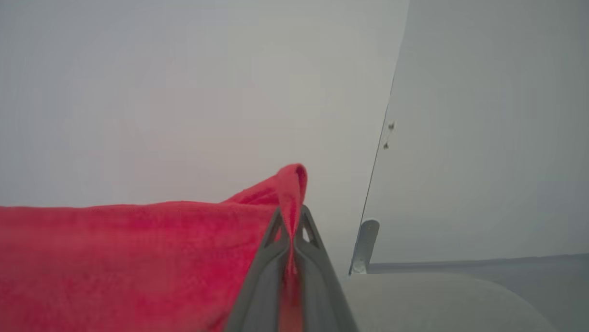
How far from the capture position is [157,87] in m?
0.306

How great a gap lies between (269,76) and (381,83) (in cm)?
15.2

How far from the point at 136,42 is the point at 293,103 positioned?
213 millimetres

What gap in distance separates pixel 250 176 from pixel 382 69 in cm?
24.3

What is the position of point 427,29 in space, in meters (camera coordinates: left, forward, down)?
(-0.173, 0.308, -0.177)

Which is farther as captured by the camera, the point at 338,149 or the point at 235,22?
the point at 338,149

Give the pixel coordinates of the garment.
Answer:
(124, 257)

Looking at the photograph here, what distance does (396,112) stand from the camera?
0.363 m

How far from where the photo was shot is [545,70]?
0.388 metres

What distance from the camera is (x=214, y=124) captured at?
1.068ft

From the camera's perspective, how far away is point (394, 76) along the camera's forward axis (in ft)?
1.065

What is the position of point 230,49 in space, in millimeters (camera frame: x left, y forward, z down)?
(75, 280, -138)

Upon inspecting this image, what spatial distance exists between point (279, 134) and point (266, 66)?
94 mm

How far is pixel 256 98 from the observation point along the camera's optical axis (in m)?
0.314

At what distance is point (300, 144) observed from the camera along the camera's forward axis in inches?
14.11

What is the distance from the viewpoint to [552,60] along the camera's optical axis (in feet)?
1.256

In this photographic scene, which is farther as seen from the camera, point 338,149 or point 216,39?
point 338,149
